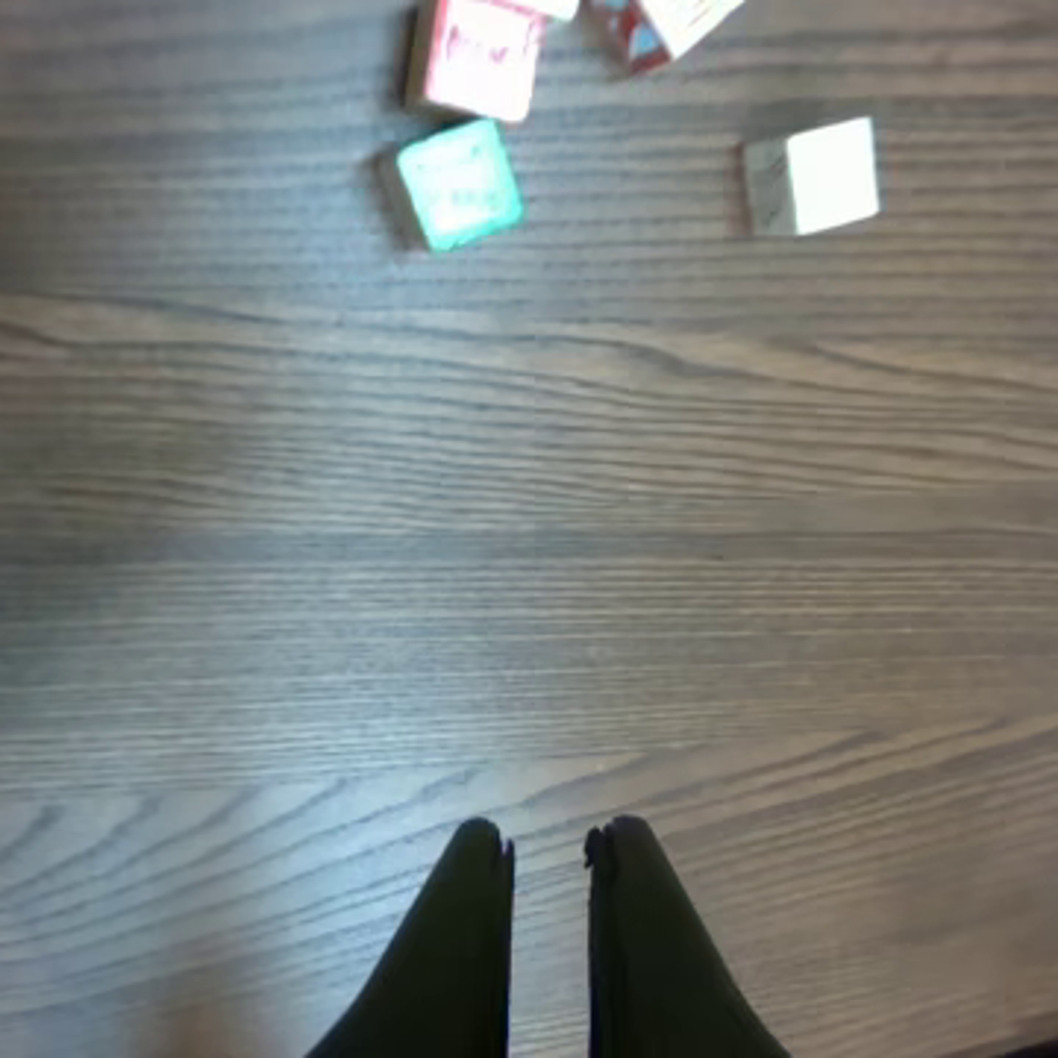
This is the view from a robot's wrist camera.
Is the green-bordered block at (454, 180) narrow enough to fit between gripper fingers that open to 6.5 centimetres?
A: No B: Yes
B
Imagine someone sliding the green-bordered block at (454, 180) over to the whitish block at (812, 177). Right or left, in the image?
A: right B: left
A
Is the whitish block at (812, 177) wider than 7 centimetres across?
A: No B: Yes
A
